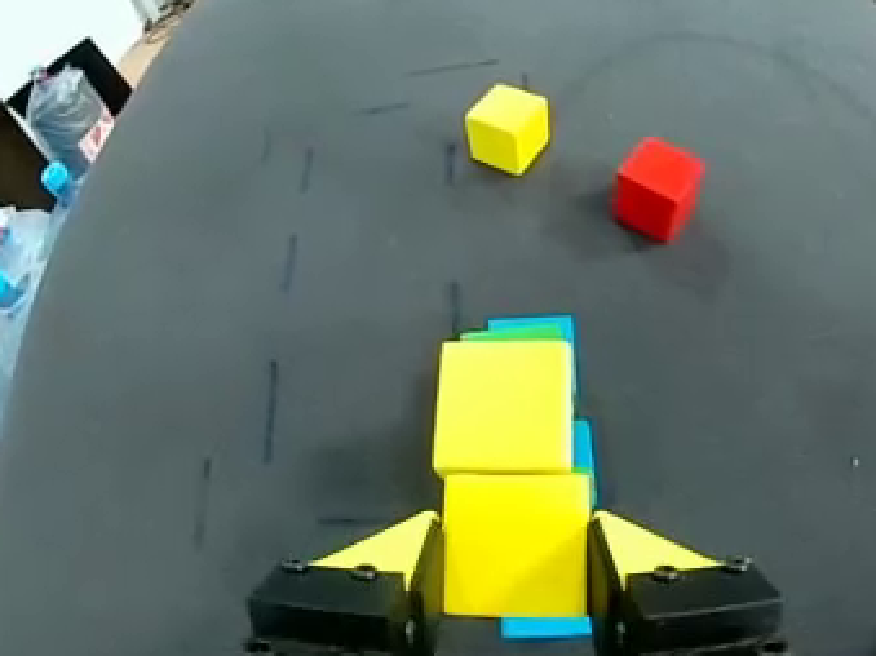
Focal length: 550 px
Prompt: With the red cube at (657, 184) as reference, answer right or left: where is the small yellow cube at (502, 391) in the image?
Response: left

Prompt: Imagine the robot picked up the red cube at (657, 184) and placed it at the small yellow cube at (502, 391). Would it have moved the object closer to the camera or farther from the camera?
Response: closer

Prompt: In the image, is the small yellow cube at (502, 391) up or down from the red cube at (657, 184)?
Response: down

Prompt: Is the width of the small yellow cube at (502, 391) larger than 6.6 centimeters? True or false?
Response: False.

